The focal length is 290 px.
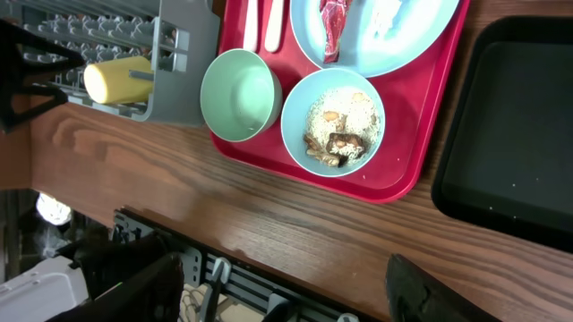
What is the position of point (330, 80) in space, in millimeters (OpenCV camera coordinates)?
(54, -93, 337)

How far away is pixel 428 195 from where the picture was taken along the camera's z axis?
12.73 inches

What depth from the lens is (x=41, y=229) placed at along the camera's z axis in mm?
1793

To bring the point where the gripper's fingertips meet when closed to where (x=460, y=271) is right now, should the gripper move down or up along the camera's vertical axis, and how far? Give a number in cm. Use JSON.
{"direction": "down", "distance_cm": 8.7}

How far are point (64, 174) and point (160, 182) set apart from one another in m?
0.345

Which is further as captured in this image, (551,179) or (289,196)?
(289,196)

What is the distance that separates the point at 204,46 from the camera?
1.393 ft

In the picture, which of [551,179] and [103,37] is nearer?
[551,179]

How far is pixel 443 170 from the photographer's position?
1.023 ft

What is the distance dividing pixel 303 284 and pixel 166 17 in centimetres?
40.0

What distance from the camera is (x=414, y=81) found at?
32.0 cm

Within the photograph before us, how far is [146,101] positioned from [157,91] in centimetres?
10.7

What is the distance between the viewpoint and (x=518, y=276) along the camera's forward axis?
0.951 feet

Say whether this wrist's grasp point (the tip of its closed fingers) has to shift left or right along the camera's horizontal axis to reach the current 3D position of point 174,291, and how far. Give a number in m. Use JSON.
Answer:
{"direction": "left", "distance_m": 0.033}

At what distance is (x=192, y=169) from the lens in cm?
49.0

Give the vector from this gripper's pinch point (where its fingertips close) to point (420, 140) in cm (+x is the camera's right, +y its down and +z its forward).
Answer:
(14.8, -5.6, 22.0)

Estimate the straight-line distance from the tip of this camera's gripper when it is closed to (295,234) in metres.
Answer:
0.321

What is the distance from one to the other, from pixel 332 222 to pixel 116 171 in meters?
0.463

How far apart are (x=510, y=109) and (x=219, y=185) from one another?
384mm

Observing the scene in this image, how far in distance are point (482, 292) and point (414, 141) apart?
17.5cm

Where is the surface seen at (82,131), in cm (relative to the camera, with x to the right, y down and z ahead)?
(-44.9, -6.3, 64.3)

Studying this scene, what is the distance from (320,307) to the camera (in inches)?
14.93

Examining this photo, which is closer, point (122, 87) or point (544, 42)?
point (544, 42)

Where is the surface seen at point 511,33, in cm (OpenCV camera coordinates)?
(21.1, -11.7, 26.6)

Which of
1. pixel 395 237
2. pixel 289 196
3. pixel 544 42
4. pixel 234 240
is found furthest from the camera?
pixel 234 240

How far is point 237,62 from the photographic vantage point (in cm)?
39.4

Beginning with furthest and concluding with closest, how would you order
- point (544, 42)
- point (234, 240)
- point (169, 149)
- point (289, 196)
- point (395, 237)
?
point (169, 149), point (234, 240), point (289, 196), point (395, 237), point (544, 42)
